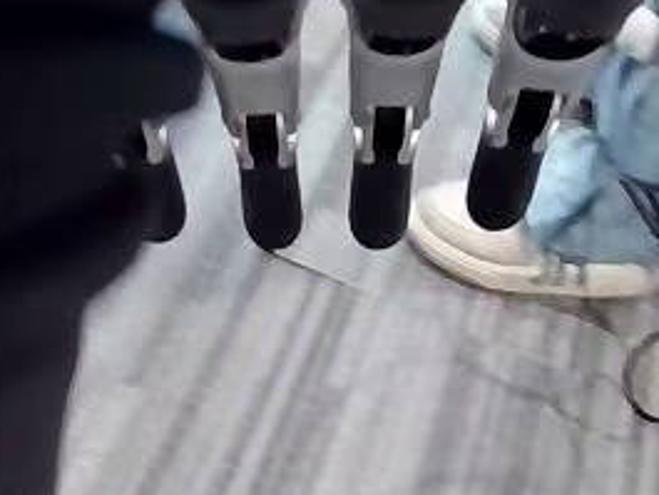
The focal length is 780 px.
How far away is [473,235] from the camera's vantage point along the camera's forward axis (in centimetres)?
78.8

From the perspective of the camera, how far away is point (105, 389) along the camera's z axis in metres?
0.64

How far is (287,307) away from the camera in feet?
2.41

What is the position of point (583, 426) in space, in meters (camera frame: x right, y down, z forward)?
(0.233, 0.163, 0.688)

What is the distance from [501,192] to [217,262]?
613mm

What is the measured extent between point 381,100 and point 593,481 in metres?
0.59

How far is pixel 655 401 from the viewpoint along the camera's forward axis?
71.9cm

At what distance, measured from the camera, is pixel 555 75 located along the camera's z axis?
0.13 metres

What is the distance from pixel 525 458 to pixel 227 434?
0.856 feet

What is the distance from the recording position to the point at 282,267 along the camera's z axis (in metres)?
0.77

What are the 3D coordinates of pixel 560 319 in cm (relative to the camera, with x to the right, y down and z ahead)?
(23.3, 7.2, 77.4)

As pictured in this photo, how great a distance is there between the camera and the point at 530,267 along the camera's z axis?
30.73 inches

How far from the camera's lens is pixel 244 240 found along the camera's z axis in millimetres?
783

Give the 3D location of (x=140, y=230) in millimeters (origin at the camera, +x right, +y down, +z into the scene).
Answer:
(-19, -1, 81)

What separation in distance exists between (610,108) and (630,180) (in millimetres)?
85

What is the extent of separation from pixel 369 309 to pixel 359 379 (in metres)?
0.08

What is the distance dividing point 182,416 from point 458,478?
23.8 cm

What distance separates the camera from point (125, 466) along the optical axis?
59.8cm
